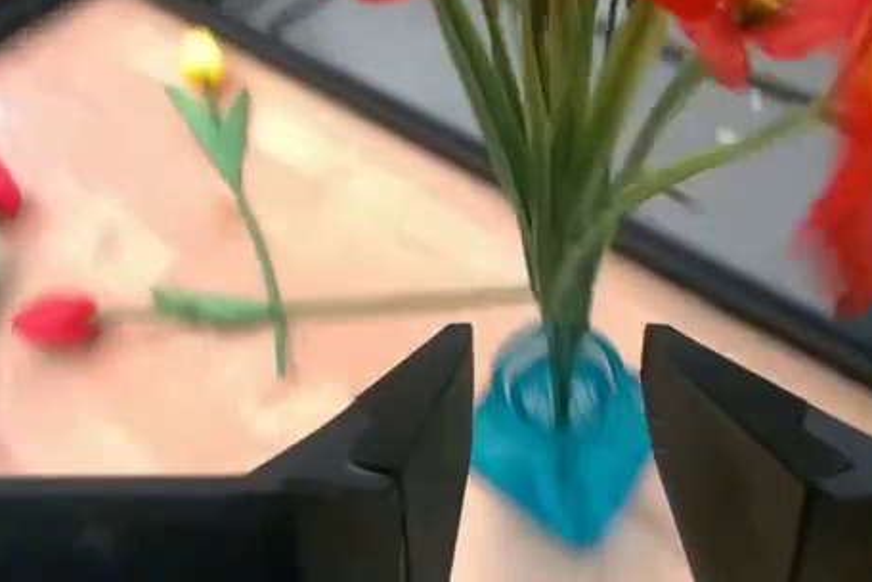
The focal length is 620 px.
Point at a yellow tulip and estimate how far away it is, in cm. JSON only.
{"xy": [201, 62], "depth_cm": 50.0}
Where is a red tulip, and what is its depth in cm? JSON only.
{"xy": [56, 322], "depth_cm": 36.6}
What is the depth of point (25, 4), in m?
0.607
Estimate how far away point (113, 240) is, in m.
0.431
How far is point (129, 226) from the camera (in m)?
0.437
